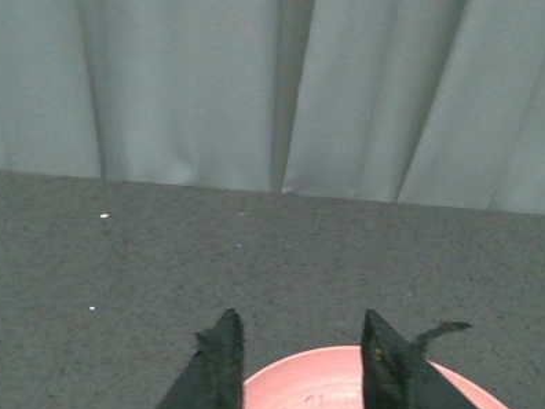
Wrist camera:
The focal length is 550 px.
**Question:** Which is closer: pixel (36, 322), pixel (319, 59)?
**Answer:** pixel (36, 322)

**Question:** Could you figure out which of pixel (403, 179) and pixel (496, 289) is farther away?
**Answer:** pixel (403, 179)

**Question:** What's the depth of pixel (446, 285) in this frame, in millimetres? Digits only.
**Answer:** 513

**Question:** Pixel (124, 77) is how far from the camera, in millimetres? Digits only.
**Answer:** 563

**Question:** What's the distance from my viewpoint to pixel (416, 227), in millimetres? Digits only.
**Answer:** 586

